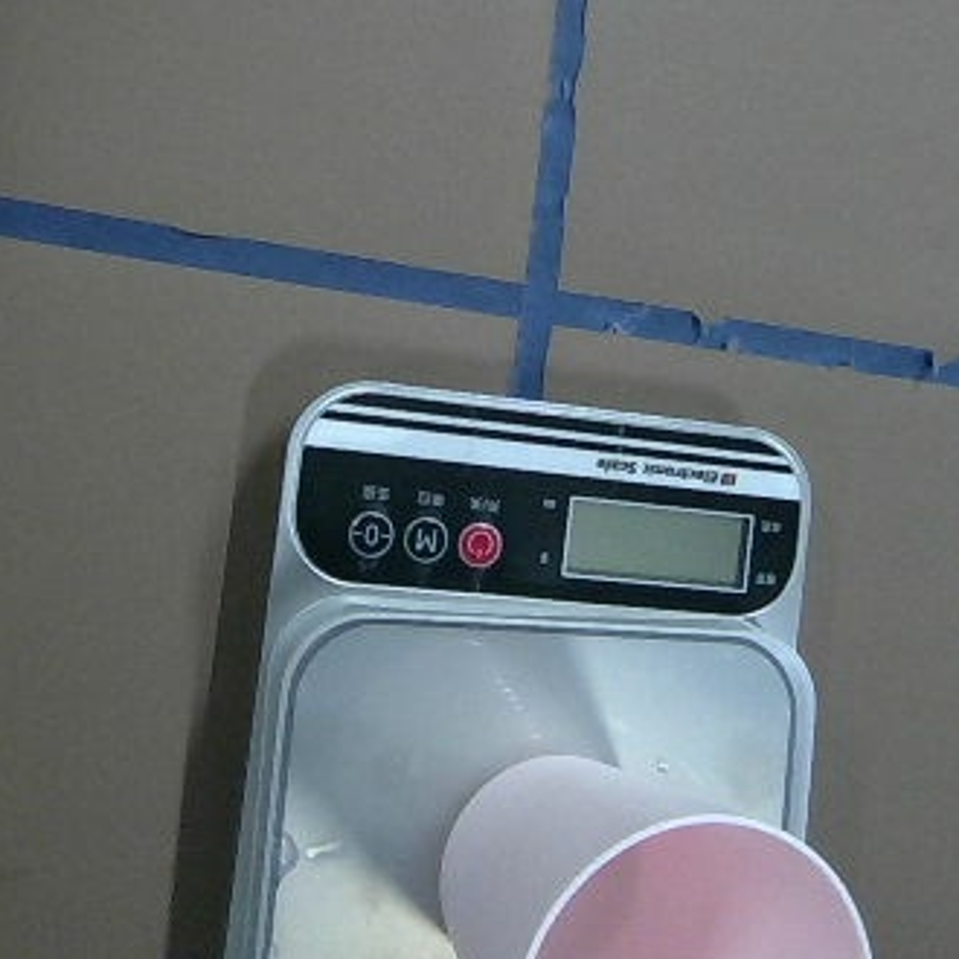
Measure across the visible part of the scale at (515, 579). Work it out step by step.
True span ≈ 14.8 cm
Edge pixels: (261, 694), (809, 761)
Apparent span = sqrt((809 - 261)^2 + (761 - 694)^2) = 552 px
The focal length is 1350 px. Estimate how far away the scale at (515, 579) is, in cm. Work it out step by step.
Distance = focal length * true span / apparent span = 1350 * 14.8 / 552 = 36.2 cm
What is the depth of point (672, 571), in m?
0.368
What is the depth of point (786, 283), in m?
0.401
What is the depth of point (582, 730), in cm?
34.5
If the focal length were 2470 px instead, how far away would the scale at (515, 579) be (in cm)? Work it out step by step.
Distance = focal length * true span / apparent span = 2470 * 14.8 / 552 = 66.2 cm
